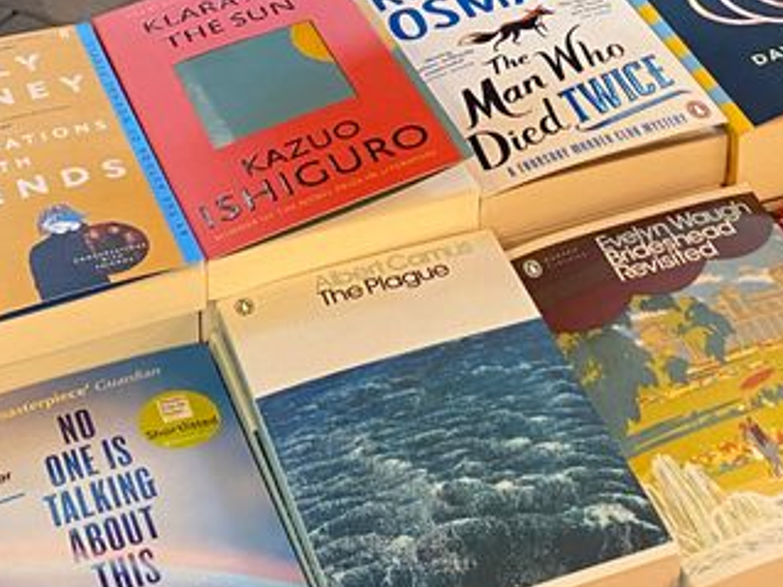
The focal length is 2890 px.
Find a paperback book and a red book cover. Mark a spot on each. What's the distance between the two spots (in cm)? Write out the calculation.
Paperback book: pixel (447, 462), depth ≈ 119.9 cm
Red book cover: pixel (273, 99), depth ≈ 134.1 cm
Gap in the image plane ≈ 16.3 cm
Depth gap = 134.1 − 119.9 = 14.2 cm
Straight-line distance = √(gap in the image plane² + depth gap²) = √(16.3² + 14.2²) = 21.6 cm
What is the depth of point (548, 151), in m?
1.334
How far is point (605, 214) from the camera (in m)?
1.349
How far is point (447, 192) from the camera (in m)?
1.293
